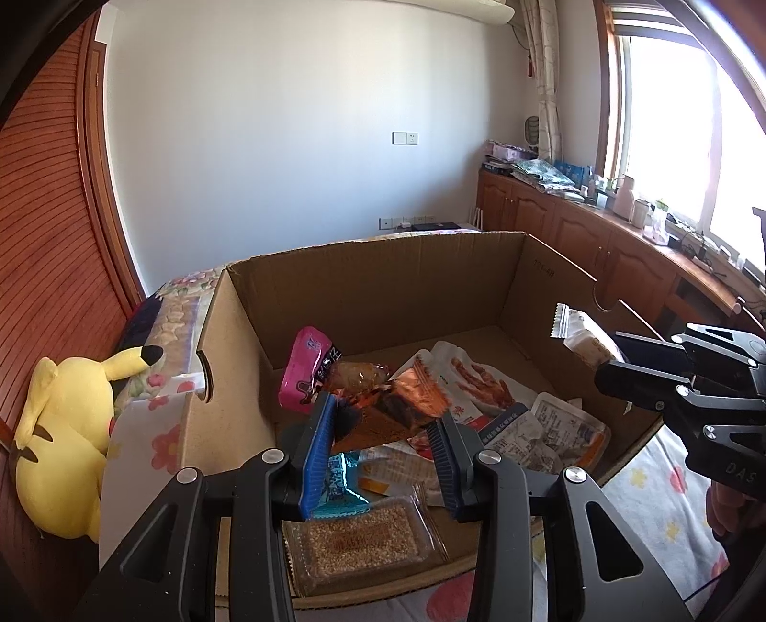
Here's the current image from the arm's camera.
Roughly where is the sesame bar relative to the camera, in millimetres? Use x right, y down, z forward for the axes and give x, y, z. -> (-11, 126, 140)
